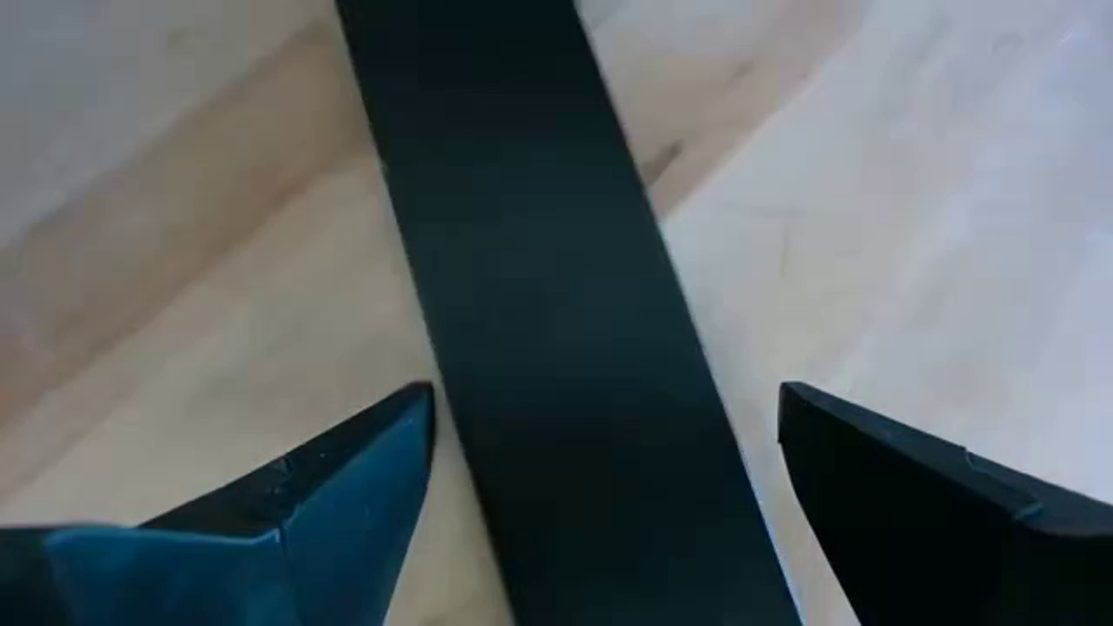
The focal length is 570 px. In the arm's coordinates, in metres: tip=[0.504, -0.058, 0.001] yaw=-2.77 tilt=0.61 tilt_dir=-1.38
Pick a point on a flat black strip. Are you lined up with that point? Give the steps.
Flat black strip: pixel (539, 313)
Spot straight below the gripper: (602, 413)
Error right in the image ≈ -0.013 m
Error up in the image ≈ 0.021 m
Image right, in the arm's axes = (cos(yaw), sin(yaw)) = (cos(-2.77), sin(-2.77)) = (-0.932, -0.363)
Image up, in the arm's axes = (-sin(yaw), cos(yaw)) = (0.363, -0.932)
Move = error right × image right + error up × image up = -0.013 × (-0.932, -0.363) + 0.021 × (0.363, -0.932) = (0.020, -0.015) m
Goal = tip + move = (0.504, -0.058) + (0.020, -0.015) = (0.524, -0.073) m
Length of the move = √(0.020² + (-0.015)²) = 0.025 m
Lined up (within 0.02 m)? 0.025 ≥ 0.02, so no
